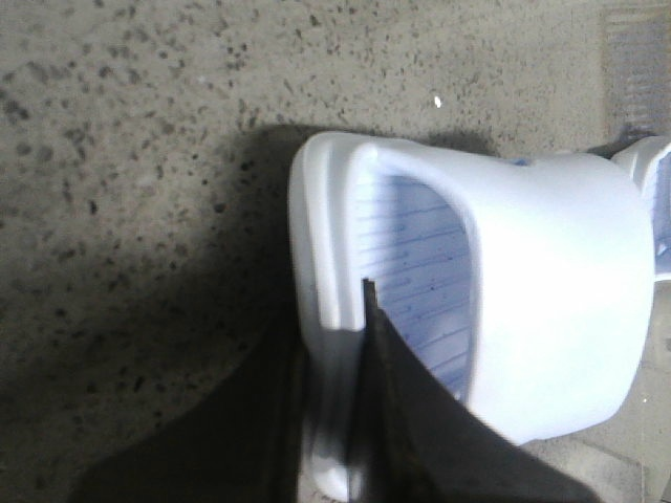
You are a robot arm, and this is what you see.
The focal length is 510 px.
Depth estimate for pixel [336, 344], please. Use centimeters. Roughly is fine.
11 centimeters from the camera.

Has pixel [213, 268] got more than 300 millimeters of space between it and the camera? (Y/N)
N

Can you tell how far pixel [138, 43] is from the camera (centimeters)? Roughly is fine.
Around 11 centimeters.

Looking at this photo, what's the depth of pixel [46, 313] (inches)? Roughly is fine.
4 inches from the camera.

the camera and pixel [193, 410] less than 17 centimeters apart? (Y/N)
Y

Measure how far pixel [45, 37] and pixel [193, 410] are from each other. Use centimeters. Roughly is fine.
~7 centimeters

